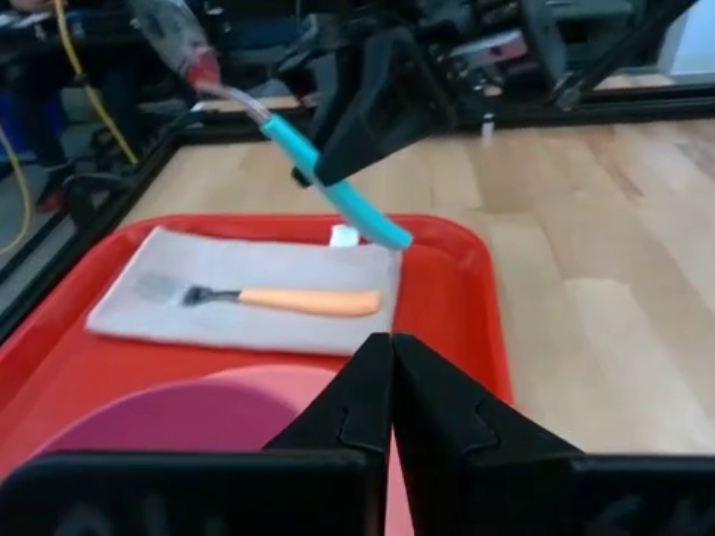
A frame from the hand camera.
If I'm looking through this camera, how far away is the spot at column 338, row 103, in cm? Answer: 27.2 cm
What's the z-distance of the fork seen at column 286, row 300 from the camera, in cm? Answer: 36.1 cm
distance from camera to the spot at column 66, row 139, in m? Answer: 2.571 m
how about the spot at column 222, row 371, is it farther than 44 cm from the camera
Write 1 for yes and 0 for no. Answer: 0
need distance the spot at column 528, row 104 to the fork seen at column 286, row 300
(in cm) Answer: 43.7 cm
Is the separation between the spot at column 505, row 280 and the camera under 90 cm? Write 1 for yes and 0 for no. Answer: 1
